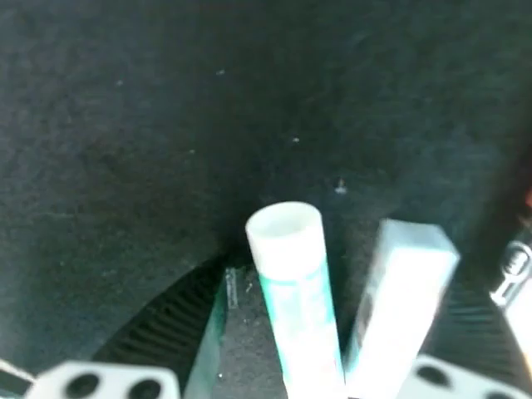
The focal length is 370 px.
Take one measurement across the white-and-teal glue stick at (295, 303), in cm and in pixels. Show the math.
Real span: about 1.8 cm
Opposite edges: (267, 307), (331, 298)
Span in pixels = sqrt((331 - 267)^2 + (307 - 298)^2) = 65 px
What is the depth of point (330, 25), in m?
0.09
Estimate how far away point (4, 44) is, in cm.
9.0
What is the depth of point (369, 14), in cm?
8.3
